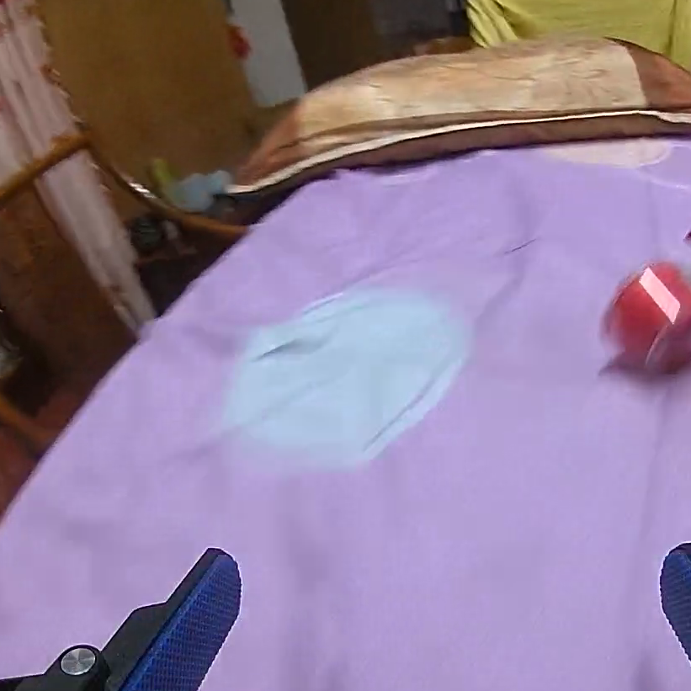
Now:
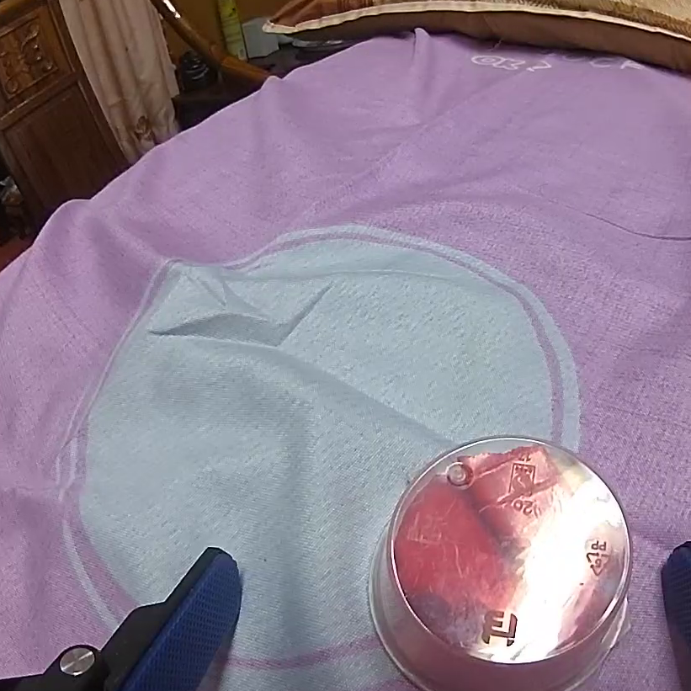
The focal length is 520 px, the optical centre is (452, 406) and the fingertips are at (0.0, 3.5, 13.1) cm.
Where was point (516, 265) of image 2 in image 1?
[427, 288]
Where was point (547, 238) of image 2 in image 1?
[442, 271]
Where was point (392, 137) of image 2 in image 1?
[347, 246]
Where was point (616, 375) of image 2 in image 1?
[479, 320]
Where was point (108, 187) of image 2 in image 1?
[175, 309]
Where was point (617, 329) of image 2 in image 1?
[478, 300]
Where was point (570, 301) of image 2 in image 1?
[455, 296]
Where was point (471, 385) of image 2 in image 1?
[415, 341]
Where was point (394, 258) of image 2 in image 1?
[367, 301]
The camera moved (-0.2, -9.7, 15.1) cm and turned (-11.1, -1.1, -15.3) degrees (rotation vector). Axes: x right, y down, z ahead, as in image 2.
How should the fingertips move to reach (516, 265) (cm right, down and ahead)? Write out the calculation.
In image 1: (427, 288)
Lens distortion: small
Without the rotation = (427, 288) rotated by (11.1, 1.1, 15.3) degrees = (484, 176)
Disparity in y = 176 - 265 = -89 px
Pixels from centre = 176 - 406 = -230 px
Depth = (focal length * move down - pixels from centre * move ahead) / disparity = (520 * (-9.7) - (-230) * 15.1) / (-89) = (-5044 - (-3473)) / (-89) = -1571 / (-89) = 17.7 cm
Right of the camera = (x - centre x) * depth / focal length = (516 - 452) * 17.7 / 520 = 2.2 cm
Down from the camera = (y - centre y) * depth / focal length = (265 - 406) * 17.7 / 520 = -4.8 cm
From the fingertips = (right, down, depth) - fingertips = (2.2, -4.8, 17.7) - (0.0, 3.5, 13.1) = (2.2, -8.3, 4.6) cm
Would the fingertips close on that exact spot? no
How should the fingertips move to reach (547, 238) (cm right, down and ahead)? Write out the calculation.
In image 1: (442, 271)
Lens distortion: small
Without the rotation = (442, 271) rotated by (11.1, 1.1, 15.3) degrees = (504, 161)
Disparity in y = 161 - 238 = -77 px
Pixels from centre = 161 - 406 = -245 px
Depth = (focal length * move down - pixels from centre * move ahead) / disparity = (520 * (-9.7) - (-245) * 15.1) / (-77) = (-5044 - (-3699.5)) / (-77) = -1344.5 / (-77) = 17.5 cm
Right of the camera: about 3.3 cm
Down from the camera: about -5.9 cm
From the fingertips = (right, down, depth) - fingertips = (3.3, -5.9, 17.5) - (0.0, 3.5, 13.1) = (3.3, -9.4, 4.4) cm
Would the fingertips close on that exact spot? no
